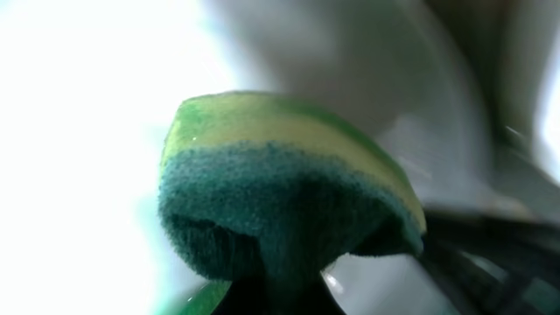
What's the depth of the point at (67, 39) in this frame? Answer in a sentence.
I'd say 0.061 m.

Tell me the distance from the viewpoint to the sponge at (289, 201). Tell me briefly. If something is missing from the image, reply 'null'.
Roughly 0.066 m.

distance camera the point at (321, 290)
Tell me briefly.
Depth: 0.064 m.

